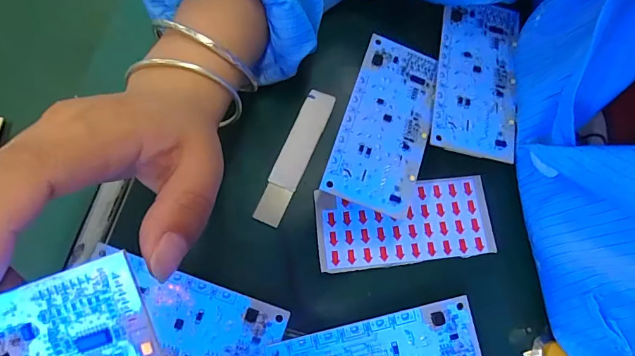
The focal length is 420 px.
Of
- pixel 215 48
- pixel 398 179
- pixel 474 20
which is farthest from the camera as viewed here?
pixel 474 20

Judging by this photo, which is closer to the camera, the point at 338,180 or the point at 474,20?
the point at 338,180

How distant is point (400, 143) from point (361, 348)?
0.123 metres

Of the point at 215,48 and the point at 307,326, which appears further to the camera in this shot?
the point at 307,326

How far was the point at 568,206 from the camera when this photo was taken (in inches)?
8.72

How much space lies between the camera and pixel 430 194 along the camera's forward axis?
27.2cm

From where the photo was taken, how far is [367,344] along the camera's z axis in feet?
0.749

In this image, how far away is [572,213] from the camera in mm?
219

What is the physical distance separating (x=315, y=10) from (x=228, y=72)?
7.2 centimetres

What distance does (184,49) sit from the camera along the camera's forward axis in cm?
20.7

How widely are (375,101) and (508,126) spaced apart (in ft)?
0.282

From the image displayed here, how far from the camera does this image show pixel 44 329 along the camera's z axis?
0.121 m

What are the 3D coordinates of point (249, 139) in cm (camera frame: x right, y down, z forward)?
(-4.5, -2.5, 27.5)

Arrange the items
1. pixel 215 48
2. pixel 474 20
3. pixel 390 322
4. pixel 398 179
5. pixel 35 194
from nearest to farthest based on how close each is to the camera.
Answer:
pixel 35 194 < pixel 215 48 < pixel 390 322 < pixel 398 179 < pixel 474 20

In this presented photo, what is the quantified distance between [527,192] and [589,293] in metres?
0.070

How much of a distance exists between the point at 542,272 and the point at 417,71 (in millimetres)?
145

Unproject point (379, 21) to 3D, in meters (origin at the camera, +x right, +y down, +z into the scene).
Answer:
(0.048, -0.121, 0.325)

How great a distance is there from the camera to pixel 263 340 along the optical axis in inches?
9.05

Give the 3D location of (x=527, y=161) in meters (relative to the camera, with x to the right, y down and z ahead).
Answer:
(0.128, -0.010, 0.257)

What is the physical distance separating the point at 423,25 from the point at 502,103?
0.106 meters

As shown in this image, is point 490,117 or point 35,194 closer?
point 35,194

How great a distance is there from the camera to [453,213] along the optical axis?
0.883 ft

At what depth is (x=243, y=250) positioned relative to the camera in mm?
258
